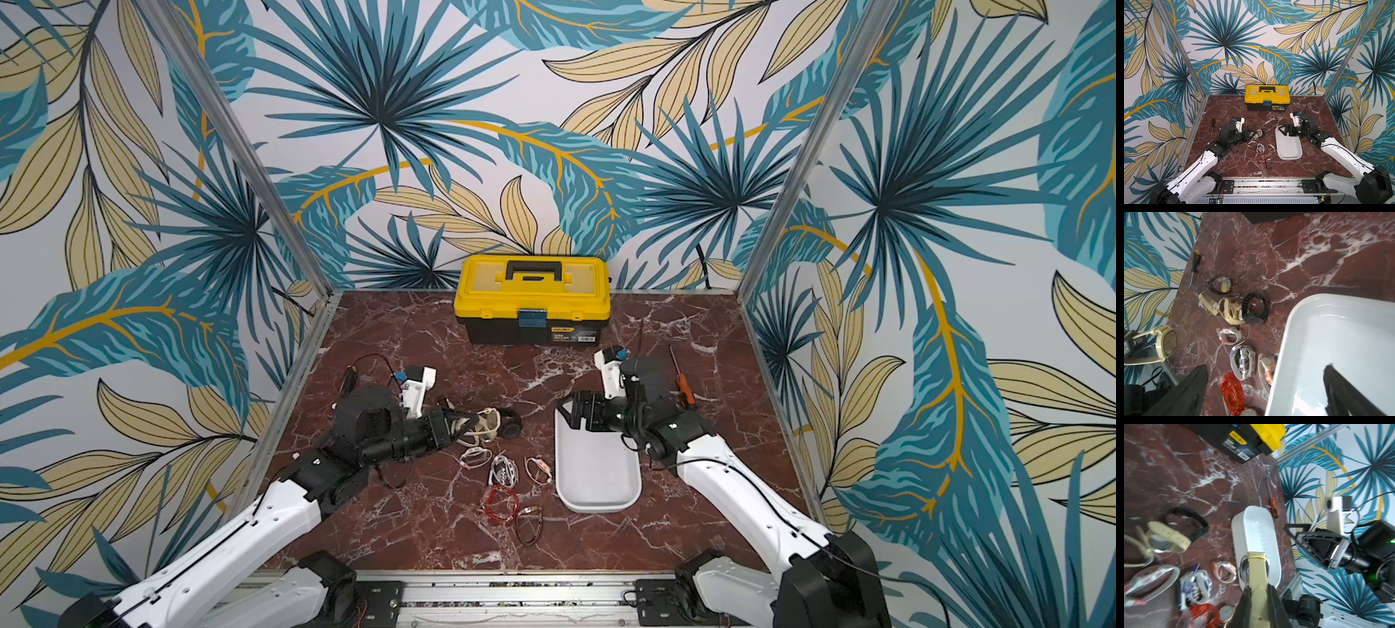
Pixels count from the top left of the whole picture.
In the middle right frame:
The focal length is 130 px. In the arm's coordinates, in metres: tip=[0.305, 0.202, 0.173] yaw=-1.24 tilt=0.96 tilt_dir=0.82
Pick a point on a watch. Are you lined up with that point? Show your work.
Watch: pixel (1165, 344)
Going straight down, the gripper lands at: (1316, 358)
Error right in the image ~ -0.144 m
Error up in the image ~ 0.019 m
Image right, in the arm's axes = (cos(yaw), sin(yaw)) = (cos(-1.24), sin(-1.24)) = (0.325, -0.946)
Image up, in the arm's axes = (-sin(yaw), cos(yaw)) = (0.946, 0.325)
Move = error right * image right + error up * image up = -0.144 * (0.325, -0.946) + 0.019 * (0.946, 0.325) = (-0.029, 0.142) m
New position = tip + move = (0.305, 0.202) + (-0.029, 0.142) = (0.276, 0.344) m
Length of the move = sqrt((-0.029)**2 + 0.142**2) = 0.145 m
Lined up (within 0.02 m)? 0.145 >= 0.02, so no
